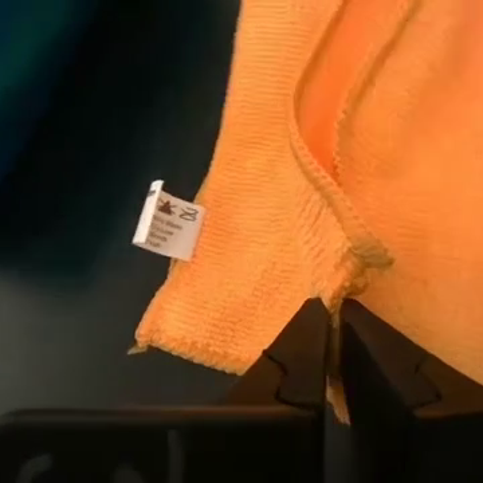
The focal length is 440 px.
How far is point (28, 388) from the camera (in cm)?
17.4
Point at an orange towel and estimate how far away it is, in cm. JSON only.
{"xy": [464, 179], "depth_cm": 13.3}
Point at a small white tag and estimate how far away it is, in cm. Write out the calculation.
Position in the image: (172, 216)
Opposite edges: (142, 211), (199, 230)
Size in the image = √((199 - 142)² + (230 - 211)²) = 60 px
Physical size ≈ 2.1 cm
Depth = focal length × physical size / size in the image = 440 × 2.1 / 60 = 15.4 cm
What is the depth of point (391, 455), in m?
0.066
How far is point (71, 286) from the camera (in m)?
0.183
